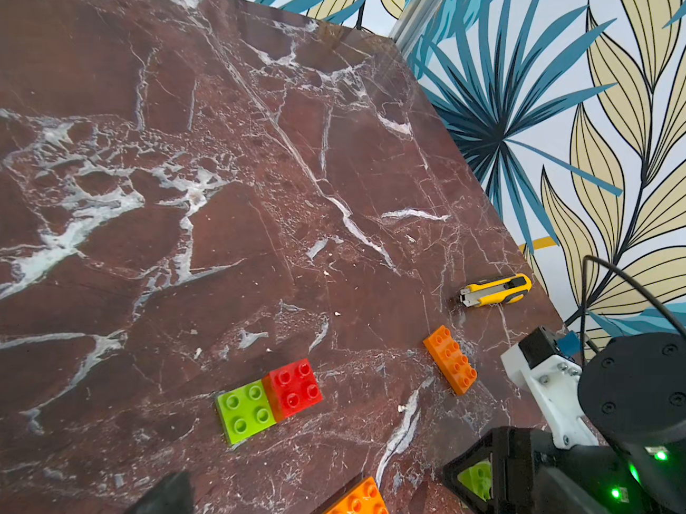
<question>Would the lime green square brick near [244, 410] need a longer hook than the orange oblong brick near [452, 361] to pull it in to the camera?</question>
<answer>No.</answer>
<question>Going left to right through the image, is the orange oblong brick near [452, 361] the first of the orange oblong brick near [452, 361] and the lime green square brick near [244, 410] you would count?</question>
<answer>No.</answer>
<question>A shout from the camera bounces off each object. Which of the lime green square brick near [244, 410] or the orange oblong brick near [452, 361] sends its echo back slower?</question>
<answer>The orange oblong brick.</answer>
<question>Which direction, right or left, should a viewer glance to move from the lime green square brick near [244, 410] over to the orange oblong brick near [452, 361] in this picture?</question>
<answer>Right.</answer>
